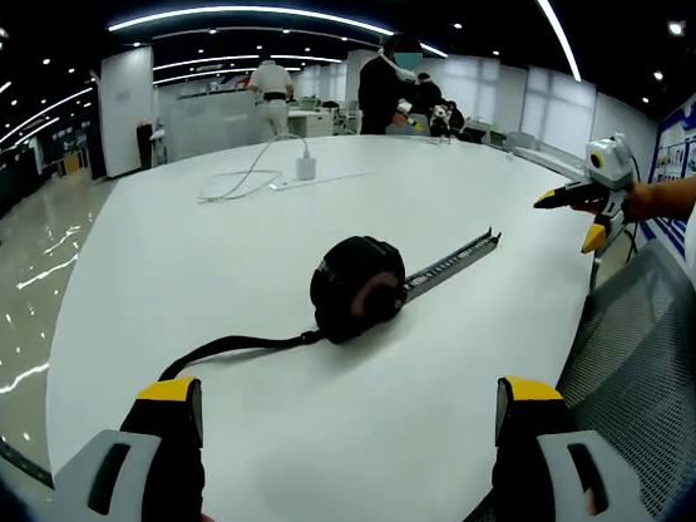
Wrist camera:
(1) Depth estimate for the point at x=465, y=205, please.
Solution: 55 cm
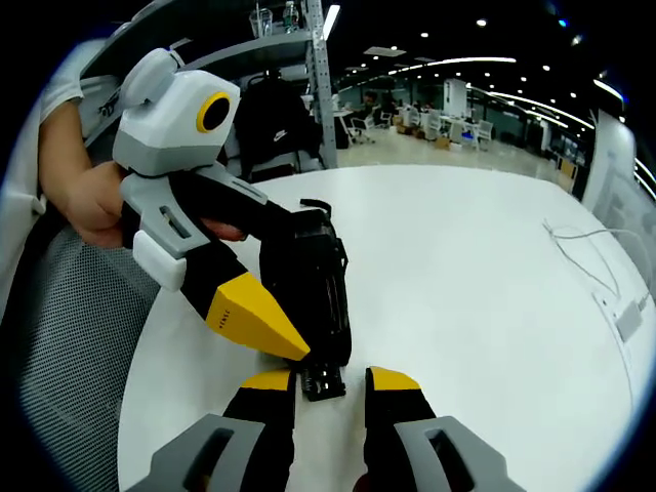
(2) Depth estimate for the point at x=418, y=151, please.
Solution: 307 cm
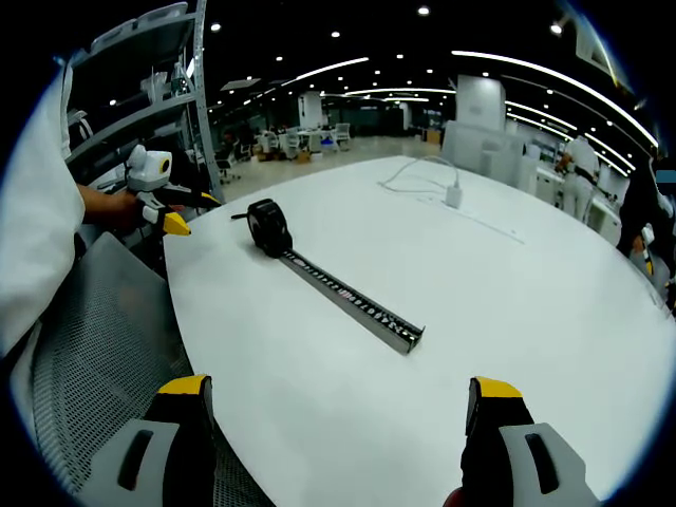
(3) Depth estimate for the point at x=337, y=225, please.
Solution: 41 cm
